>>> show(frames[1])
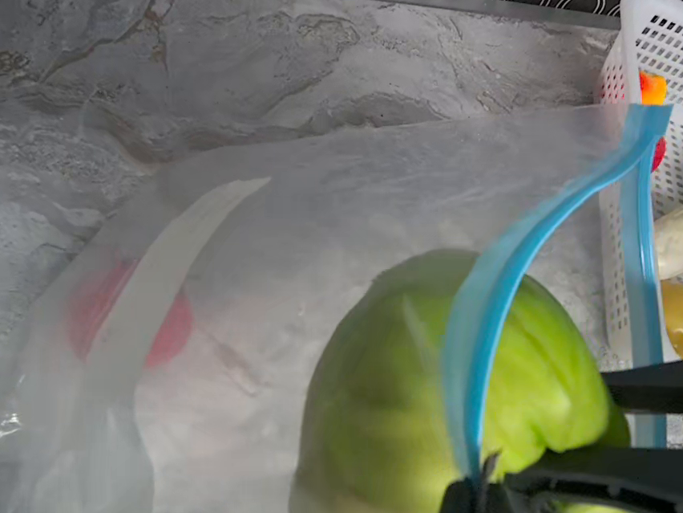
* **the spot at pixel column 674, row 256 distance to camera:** 41.5 centimetres
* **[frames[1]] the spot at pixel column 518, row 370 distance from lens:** 12.2 centimetres
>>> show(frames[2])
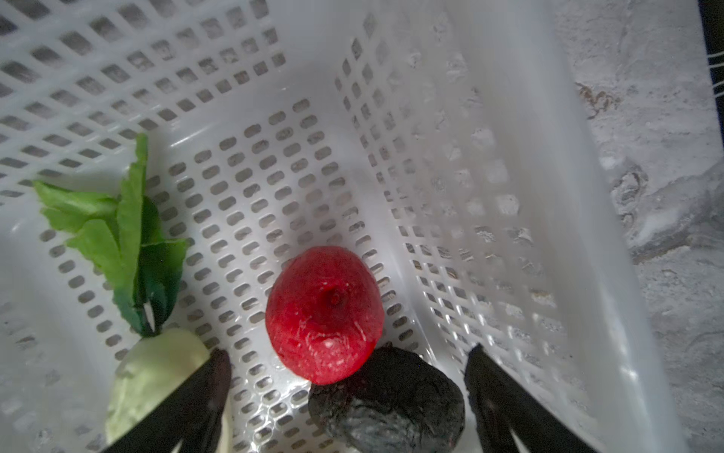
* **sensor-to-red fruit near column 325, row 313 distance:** 10.6 centimetres
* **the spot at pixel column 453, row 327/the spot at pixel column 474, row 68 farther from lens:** The spot at pixel column 453, row 327
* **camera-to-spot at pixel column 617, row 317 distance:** 6.6 centimetres
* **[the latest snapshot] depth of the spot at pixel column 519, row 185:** 6.9 centimetres
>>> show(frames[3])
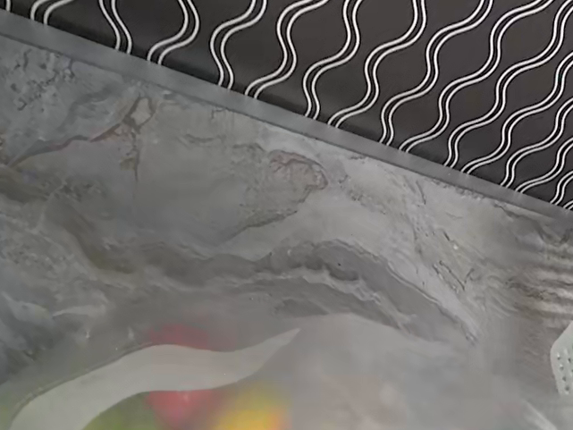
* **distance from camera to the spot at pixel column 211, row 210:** 48.1 centimetres
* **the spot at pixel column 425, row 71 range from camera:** 55.8 centimetres
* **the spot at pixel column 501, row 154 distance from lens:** 63.9 centimetres
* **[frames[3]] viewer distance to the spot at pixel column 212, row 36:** 53.8 centimetres
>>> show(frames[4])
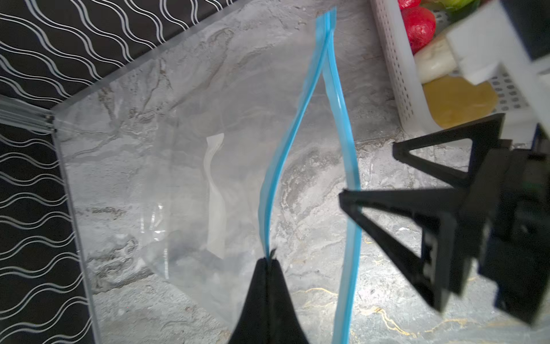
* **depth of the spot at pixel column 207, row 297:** 31.0 centimetres
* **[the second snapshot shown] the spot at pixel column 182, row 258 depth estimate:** 14.2 centimetres
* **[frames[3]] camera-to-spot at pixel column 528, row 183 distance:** 67.8 centimetres
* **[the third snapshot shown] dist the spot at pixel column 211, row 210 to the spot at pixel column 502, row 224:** 31.2 centimetres
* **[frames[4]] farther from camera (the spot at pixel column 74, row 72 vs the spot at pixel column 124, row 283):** The spot at pixel column 74, row 72
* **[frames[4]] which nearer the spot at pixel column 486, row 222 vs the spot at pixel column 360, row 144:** The spot at pixel column 486, row 222
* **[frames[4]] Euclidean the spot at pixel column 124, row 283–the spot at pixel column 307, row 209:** 33.8 centimetres
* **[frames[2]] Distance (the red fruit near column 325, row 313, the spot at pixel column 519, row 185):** 8.2 centimetres
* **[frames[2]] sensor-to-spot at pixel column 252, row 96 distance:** 14.7 centimetres
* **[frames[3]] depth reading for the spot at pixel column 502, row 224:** 61.3 centimetres
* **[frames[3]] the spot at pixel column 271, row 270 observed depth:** 47.6 centimetres
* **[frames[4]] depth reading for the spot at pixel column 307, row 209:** 30.8 centimetres
